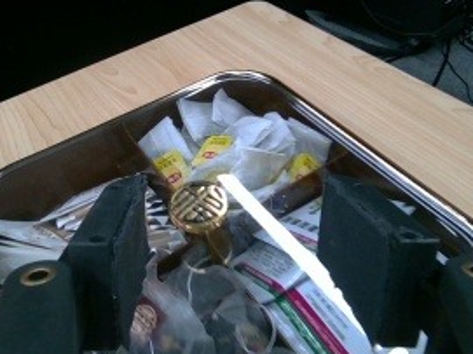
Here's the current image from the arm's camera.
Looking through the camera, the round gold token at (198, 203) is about 21 centimetres away.
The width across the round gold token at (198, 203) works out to 3 centimetres.
